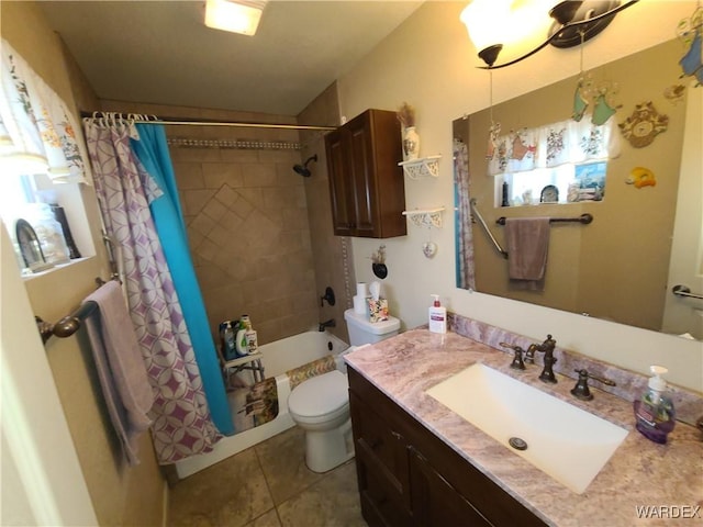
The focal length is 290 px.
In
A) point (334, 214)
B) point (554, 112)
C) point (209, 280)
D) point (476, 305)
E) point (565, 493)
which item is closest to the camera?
point (565, 493)

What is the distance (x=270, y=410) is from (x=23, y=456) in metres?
1.85

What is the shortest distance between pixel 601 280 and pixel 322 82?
2.00 metres

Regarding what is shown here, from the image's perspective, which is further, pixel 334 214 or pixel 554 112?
pixel 334 214

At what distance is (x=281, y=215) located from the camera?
2721 mm

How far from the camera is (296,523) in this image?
1468mm

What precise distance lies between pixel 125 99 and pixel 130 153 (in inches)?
39.8

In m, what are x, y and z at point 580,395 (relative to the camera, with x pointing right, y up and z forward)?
(0.71, -0.41, 0.90)

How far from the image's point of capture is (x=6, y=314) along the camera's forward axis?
1.27 ft

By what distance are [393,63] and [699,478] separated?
187 cm

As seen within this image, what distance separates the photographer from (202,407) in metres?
1.67

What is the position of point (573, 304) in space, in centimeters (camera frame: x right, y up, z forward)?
(77, -14, 100)

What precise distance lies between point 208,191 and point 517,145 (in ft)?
7.39

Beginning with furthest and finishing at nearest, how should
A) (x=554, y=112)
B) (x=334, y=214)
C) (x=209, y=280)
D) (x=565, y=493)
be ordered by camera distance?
(x=209, y=280)
(x=334, y=214)
(x=554, y=112)
(x=565, y=493)

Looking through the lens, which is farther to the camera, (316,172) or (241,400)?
(316,172)

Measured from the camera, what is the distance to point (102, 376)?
0.87m

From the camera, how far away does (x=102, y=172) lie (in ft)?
4.58

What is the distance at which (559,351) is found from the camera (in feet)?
3.39

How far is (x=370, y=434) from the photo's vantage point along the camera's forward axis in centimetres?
121

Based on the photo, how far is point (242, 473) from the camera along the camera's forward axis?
1788mm

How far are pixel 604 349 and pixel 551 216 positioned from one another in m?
0.47

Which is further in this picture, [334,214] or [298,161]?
[298,161]

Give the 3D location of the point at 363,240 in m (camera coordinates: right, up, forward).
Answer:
(0.08, 0.16, 2.02)
